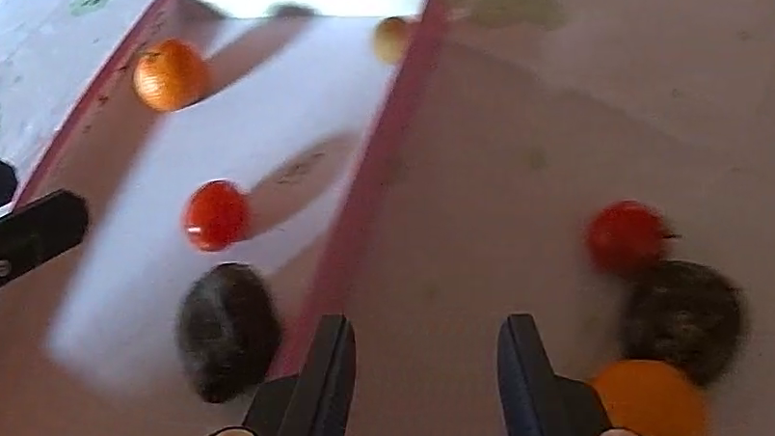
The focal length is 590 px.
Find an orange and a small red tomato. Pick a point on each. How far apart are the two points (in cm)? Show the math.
Orange: at (649, 398), depth ≈ 15.1 cm
Small red tomato: at (215, 211), depth ≈ 23.2 cm
Difference in the image plane ≈ 15.7 cm
Depth difference = 23.2 - 15.1 = 8.1 cm
Straight-line distance = √(difference in the image plane² + depth difference²) = √(15.7² + 8.1²) = 17.7 cm
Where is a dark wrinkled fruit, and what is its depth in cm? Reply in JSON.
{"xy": [231, 333], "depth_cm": 18.7}
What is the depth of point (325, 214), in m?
0.246
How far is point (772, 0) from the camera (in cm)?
27.2
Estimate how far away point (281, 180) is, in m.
0.261
